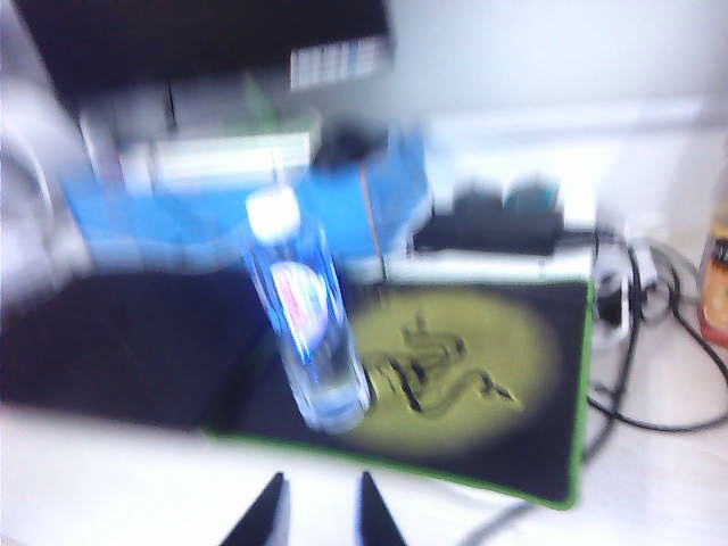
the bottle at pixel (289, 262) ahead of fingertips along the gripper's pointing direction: 22.2 cm
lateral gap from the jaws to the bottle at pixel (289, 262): left by 4.8 cm
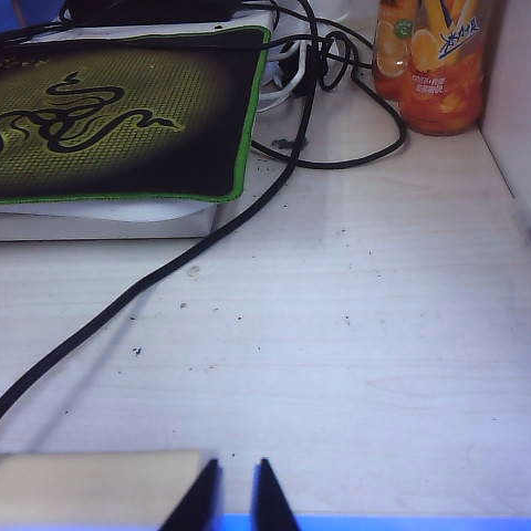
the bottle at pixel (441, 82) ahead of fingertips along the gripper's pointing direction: 34.0 cm
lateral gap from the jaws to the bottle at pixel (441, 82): right by 12.1 cm
